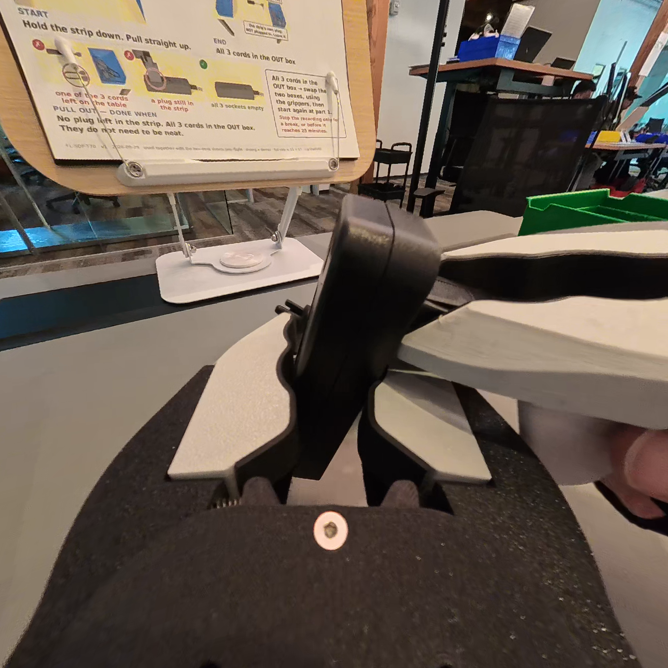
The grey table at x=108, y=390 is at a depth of 0.226 metres.
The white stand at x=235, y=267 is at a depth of 0.395 metres.
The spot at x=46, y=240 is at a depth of 2.224 metres.
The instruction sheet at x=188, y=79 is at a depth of 0.250 metres.
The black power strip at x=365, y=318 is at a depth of 0.071 metres.
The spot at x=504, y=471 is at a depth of 0.063 metres.
